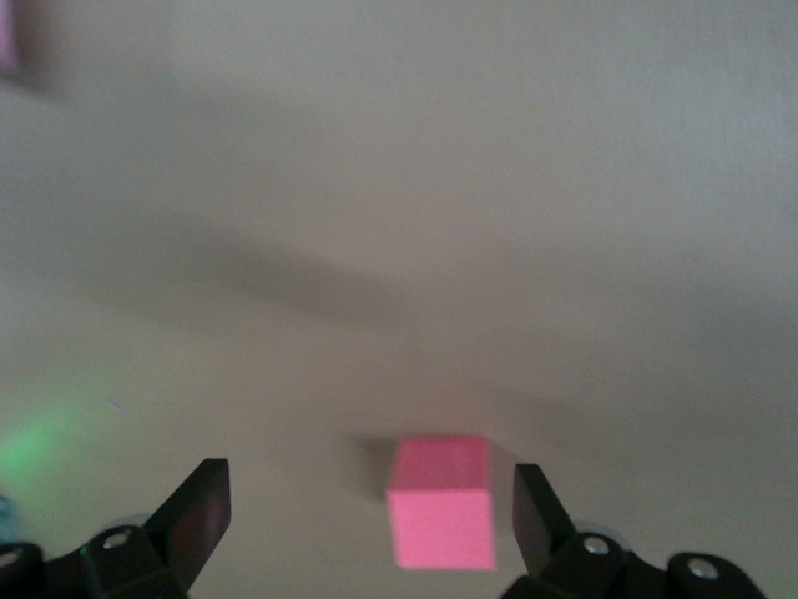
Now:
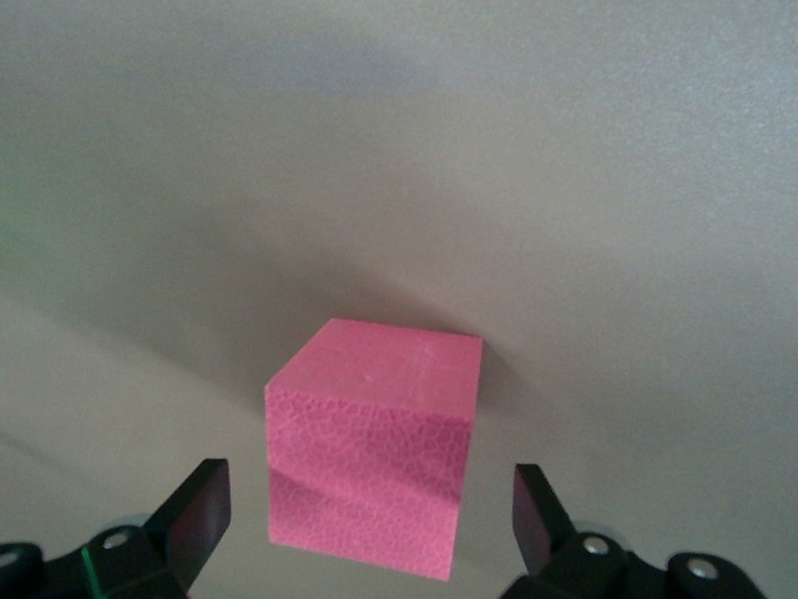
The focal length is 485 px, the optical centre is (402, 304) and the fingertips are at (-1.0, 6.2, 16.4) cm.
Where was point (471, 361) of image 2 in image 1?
[483, 454]
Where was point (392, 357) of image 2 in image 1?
[441, 460]
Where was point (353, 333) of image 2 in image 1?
[419, 450]
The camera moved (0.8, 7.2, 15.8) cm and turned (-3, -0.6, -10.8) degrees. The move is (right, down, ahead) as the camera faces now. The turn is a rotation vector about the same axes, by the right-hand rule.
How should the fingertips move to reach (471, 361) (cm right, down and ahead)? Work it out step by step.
In image 1: (483, 454)
Lens distortion: small
Without the rotation = (483, 454) rotated by (3, 0.6, 10.8) degrees = (460, 440)
Shift in y = 440 − 361 = 79 px
Pixels from centre = 440 − 304 = 136 px
Depth = (focal length × move down − pixels from centre × move ahead) ÷ shift = (485 × 7.2 − 136 × 15.8) ÷ 79 = (3492 − 2148.8) ÷ 79 = 1343.2 ÷ 79 = 17.0 cm
Right of the camera = (x − centre x) × depth ÷ focal length = (471 − 402) × 17.0 ÷ 485 = 2.4 cm
Down from the camera = (y − centre y) × depth ÷ focal length = (361 − 304) × 17.0 ÷ 485 = 2.0 cm
From the fingertips = (right, down, depth) − fingertips = (2.4, 2.0, 17.0) − (-1.0, 6.2, 16.4) = (3.4, -4.2, 0.6) cm
If I closed now, would that point be between the fingertips? no
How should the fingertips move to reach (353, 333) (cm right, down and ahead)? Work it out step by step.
In image 1: (419, 450)
Lens distortion: small
Without the rotation = (419, 450) rotated by (3, 0.6, 10.8) degrees = (399, 424)
Shift in y = 424 − 333 = 91 px
Pixels from centre = 424 − 304 = 120 px
Depth = (focal length × move down − pixels from centre × move ahead) ÷ shift = (485 × 7.2 − 120 × 15.8) ÷ 91 = (3492 − 1896) ÷ 91 = 1596 ÷ 91 = 17.5 cm
Right of the camera = (x − centre x) × depth ÷ focal length = (353 − 402) × 17.5 ÷ 485 = -1.8 cm
Down from the camera = (y − centre y) × depth ÷ focal length = (333 − 304) × 17.5 ÷ 485 = 1.0 cm
From the fingertips = (right, down, depth) − fingertips = (-1.8, 1.0, 17.5) − (-1.0, 6.2, 16.4) = (-0.8, -5.2, 1.1) cm
If I closed now, would that point be between the fingertips? no
